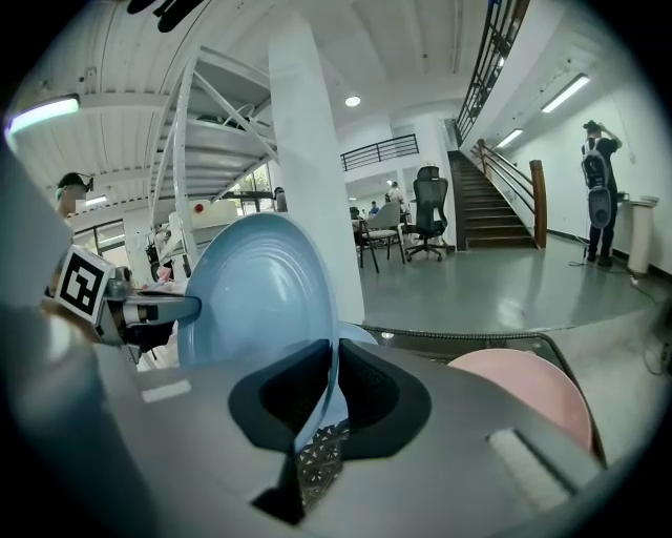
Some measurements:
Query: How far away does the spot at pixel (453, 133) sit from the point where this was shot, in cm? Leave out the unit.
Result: 347.3
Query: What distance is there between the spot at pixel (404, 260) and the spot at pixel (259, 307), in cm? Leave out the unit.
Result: 206.7
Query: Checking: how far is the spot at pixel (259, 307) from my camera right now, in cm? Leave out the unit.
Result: 15.9
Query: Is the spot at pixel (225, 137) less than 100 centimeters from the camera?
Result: yes
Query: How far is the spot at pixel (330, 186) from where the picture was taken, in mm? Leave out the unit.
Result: 709
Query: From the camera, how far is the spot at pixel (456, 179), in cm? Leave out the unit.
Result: 176.5
